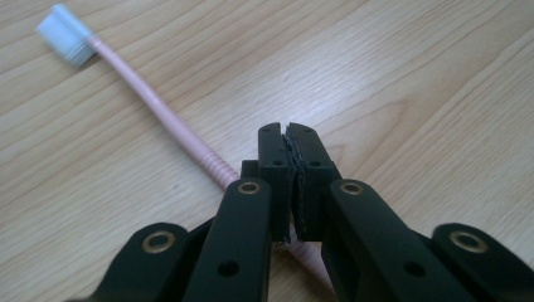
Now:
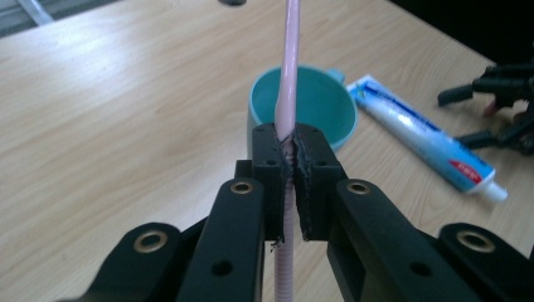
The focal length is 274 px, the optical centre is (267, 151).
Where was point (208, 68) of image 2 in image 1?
out of view
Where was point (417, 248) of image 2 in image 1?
on the gripper
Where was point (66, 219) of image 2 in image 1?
out of view
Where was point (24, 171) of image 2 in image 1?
out of view
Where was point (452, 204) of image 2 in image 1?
out of view
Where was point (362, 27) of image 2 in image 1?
out of view
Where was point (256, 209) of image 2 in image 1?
on the gripper
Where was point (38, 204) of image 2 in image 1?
out of view
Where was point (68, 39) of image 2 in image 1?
out of view
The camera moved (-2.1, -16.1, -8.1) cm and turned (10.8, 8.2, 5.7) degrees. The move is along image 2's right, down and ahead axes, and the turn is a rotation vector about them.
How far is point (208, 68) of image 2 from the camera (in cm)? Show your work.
Same point in image 1: out of view, so can't triangulate
Depth ≈ 35.5 cm
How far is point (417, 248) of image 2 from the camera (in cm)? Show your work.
Same point in image 1: it moves with the camera, so can't triangulate
Depth ≈ 5.6 cm
